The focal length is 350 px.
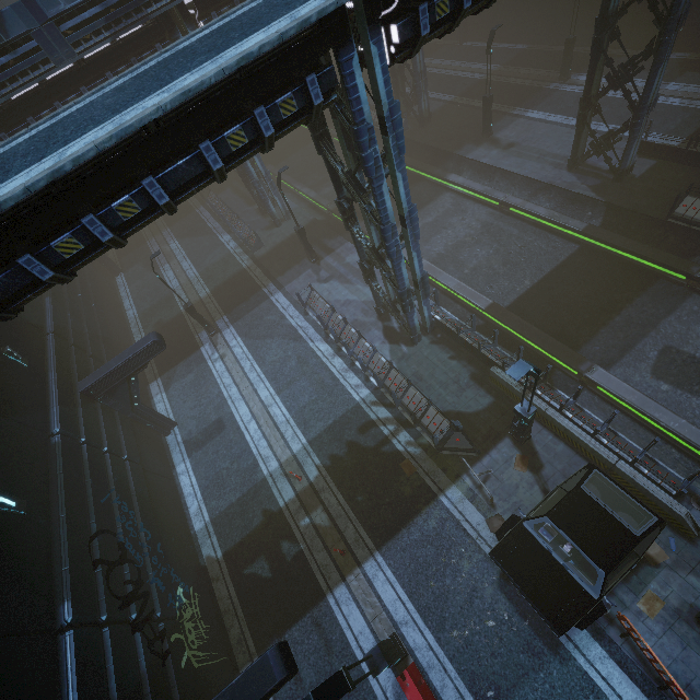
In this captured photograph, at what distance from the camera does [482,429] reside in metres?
13.3

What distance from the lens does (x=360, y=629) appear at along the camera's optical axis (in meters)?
11.0

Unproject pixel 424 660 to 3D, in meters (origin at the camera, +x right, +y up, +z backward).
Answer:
(2.18, -9.02, -10.18)

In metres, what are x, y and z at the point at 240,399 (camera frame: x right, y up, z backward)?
(-5.53, -2.50, -17.61)

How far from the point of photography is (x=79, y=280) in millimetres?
21469

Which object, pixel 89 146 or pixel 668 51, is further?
pixel 668 51

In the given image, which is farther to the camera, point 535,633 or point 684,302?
point 684,302

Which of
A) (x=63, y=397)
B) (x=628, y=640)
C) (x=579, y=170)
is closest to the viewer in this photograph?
(x=628, y=640)

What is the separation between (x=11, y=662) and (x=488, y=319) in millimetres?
18233

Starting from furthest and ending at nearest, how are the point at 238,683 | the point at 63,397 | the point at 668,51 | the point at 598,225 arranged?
the point at 598,225 > the point at 668,51 > the point at 63,397 > the point at 238,683

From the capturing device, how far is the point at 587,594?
854cm

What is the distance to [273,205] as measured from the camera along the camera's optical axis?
88.1 feet

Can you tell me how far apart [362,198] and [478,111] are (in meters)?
21.9

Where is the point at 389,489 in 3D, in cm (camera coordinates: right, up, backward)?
(149, -521, -1308)

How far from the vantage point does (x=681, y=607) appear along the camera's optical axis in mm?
9242

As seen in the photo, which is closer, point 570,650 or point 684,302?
point 570,650

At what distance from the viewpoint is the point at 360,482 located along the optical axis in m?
13.5

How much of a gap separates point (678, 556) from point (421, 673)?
26.1 ft

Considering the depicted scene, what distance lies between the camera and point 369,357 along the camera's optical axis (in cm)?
1605

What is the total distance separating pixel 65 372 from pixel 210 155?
466 inches

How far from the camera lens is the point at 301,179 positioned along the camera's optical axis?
30.7 meters

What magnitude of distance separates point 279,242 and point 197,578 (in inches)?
772

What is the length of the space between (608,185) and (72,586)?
26584mm
